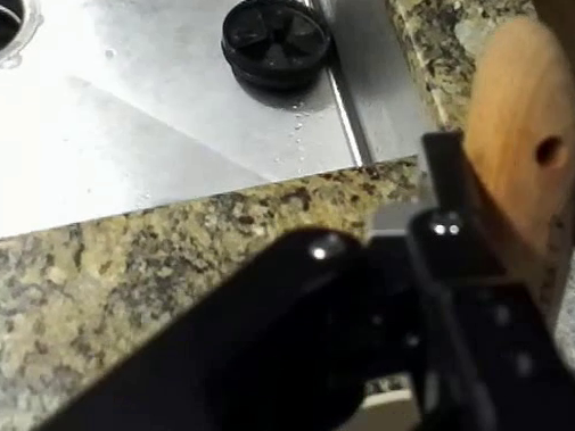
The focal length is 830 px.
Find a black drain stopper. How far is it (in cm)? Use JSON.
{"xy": [273, 30], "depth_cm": 65.3}
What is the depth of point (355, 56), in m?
0.620
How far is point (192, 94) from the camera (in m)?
0.644
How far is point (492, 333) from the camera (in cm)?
9.6
